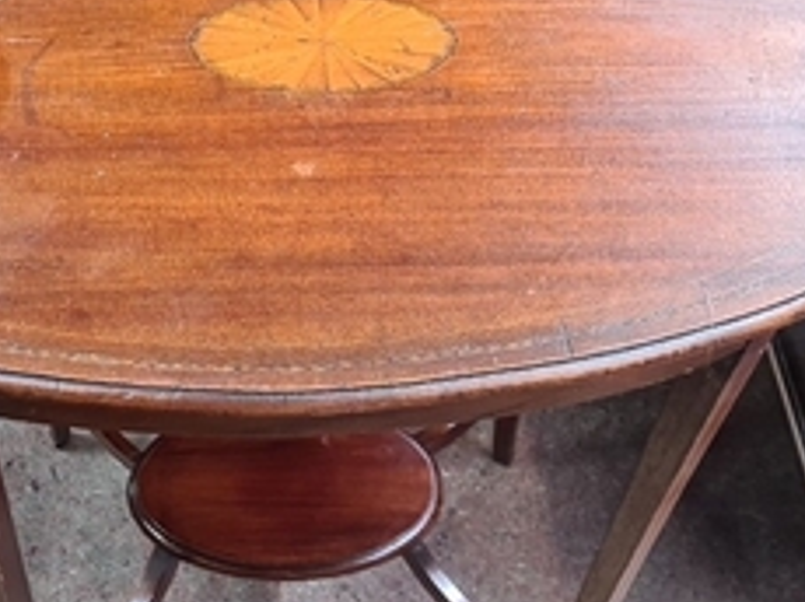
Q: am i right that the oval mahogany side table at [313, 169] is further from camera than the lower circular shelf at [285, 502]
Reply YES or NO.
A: NO
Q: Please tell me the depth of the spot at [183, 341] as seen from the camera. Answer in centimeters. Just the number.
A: 117.5
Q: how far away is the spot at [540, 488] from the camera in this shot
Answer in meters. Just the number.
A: 1.850
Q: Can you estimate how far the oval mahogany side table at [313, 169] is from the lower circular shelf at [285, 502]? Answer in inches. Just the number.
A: 15.7
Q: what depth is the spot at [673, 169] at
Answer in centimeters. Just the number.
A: 127.2
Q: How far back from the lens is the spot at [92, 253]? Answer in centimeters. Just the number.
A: 121.9
